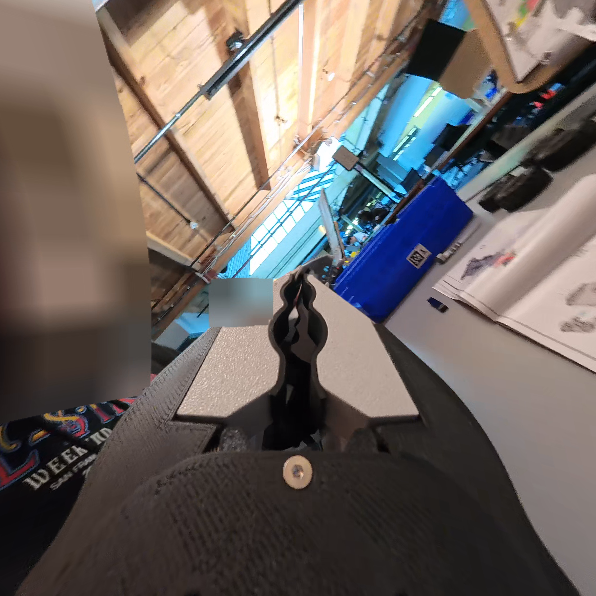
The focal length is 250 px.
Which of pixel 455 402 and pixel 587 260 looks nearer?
pixel 455 402

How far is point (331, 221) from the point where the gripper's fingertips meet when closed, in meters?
1.359

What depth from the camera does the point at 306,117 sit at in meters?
4.860

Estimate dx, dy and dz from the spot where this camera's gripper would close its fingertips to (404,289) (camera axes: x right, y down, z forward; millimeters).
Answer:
(202, -2, 320)

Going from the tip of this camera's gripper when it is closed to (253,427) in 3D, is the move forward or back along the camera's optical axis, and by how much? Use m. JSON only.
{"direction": "back", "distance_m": 0.083}

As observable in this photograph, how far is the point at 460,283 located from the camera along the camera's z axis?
12.42 inches

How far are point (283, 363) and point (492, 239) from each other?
37.6 cm

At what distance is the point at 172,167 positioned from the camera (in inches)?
134.92

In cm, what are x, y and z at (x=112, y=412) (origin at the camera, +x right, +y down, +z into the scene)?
(-16.5, 10.2, 22.2)

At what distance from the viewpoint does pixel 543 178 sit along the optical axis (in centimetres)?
31.3

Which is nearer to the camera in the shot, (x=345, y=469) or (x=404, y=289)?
(x=345, y=469)

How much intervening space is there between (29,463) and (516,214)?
53.3 centimetres

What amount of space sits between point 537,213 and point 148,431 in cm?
39.8

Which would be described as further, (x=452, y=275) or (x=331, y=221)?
(x=331, y=221)

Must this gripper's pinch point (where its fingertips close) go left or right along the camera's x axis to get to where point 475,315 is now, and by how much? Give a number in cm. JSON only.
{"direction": "right", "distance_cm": 17.3}

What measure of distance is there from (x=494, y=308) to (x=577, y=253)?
0.209 feet

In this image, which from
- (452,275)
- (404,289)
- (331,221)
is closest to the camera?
(452,275)

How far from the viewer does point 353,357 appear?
80mm

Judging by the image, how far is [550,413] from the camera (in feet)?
0.419

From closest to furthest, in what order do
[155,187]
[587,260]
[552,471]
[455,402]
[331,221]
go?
[455,402], [552,471], [587,260], [331,221], [155,187]

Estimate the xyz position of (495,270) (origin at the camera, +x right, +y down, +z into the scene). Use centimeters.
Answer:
(17.4, -2.4, 22.1)

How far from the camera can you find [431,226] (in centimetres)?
47.1

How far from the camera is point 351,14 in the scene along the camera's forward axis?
13.571 feet

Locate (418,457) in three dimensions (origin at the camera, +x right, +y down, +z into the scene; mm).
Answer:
(27, 35, 56)

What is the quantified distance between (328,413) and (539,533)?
4.37 inches

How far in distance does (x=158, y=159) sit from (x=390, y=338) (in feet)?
13.058

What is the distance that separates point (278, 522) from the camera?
43 mm
